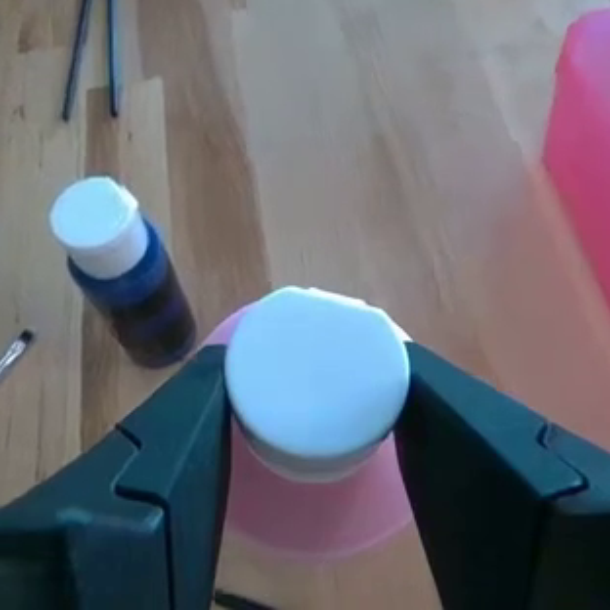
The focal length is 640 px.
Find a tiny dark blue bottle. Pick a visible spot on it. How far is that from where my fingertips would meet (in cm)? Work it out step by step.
Where the fingertips would meet: at (320, 367), depth ≈ 10.9 cm
Tiny dark blue bottle: at (122, 270), depth ≈ 20.9 cm
Forward = object depth - fingertip depth = 20.9 - 10.9 = 10.0 cm
Right of the fingertips ≈ -5.6 cm
Down from the fingertips ≈ -1.5 cm
Straight-line distance = sqrt(forward^2 + right^2 + down^2) = sqrt(10.0^2 + (-5.6)^2 + (-1.5)^2) = 11.6 cm
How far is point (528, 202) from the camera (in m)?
0.304
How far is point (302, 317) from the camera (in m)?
0.095
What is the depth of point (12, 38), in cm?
39.4
